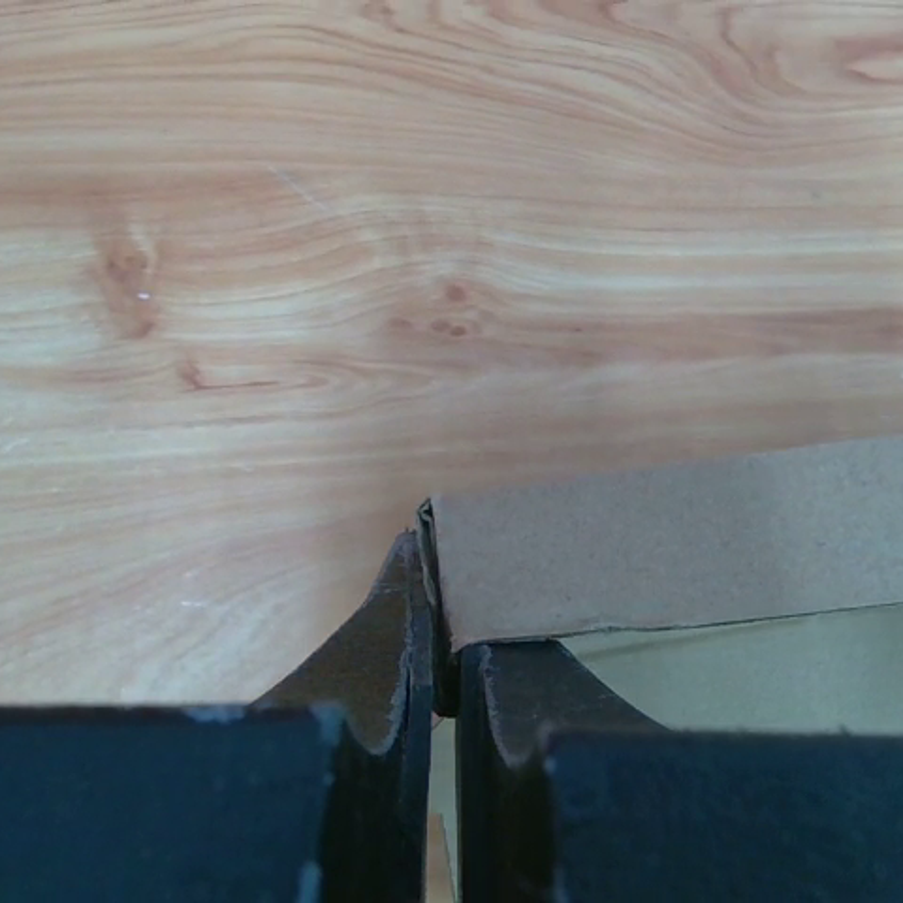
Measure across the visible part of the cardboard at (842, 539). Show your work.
True size ≈ 2.1 cm
Edge pixels: (831, 444), (850, 607)
Size in pixels = √((850 − 831)² + (607 − 444)²) = 164 px
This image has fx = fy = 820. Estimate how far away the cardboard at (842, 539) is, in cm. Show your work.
Distance = focal length × true size / size in pixels = 820 × 2.1 / 164 = 10.5 cm
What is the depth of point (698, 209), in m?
0.25
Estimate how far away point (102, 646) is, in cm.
21.1
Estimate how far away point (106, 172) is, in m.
0.23
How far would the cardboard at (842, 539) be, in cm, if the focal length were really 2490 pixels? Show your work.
Distance = focal length × true size / size in pixels = 2490 × 2.1 / 164 = 31.9 cm
